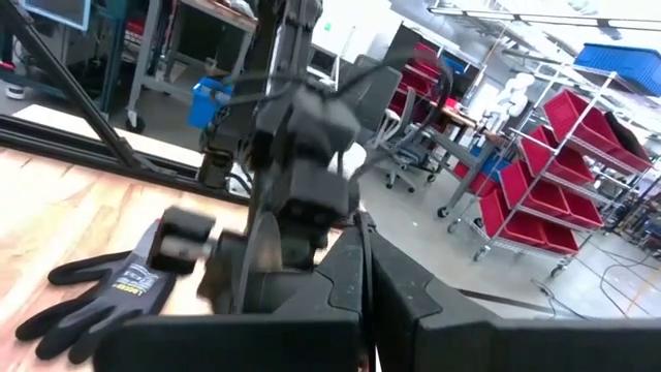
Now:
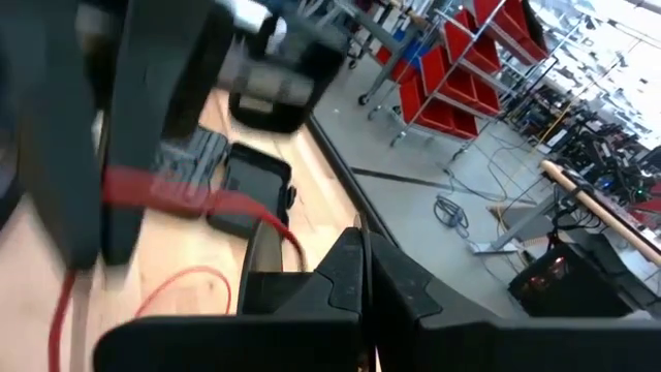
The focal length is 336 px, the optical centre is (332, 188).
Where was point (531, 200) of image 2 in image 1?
out of view
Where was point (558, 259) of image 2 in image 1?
out of view
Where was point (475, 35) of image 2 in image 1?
[556, 149]
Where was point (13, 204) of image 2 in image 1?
hidden
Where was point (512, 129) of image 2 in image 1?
[628, 242]
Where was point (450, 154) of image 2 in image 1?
[547, 270]
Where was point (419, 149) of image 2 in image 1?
[509, 264]
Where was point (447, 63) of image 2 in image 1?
[529, 176]
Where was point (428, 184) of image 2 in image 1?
[521, 305]
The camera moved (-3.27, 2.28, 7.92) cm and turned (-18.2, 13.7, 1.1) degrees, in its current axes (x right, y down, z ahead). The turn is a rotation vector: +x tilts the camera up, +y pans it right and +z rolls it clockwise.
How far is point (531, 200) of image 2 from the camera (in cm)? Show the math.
Match in image 1: out of view, so can't triangulate
Estimated depth ≈ 387.9 cm
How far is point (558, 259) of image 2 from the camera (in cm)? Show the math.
Match in image 1: out of view, so can't triangulate
Estimated depth ≈ 210.4 cm
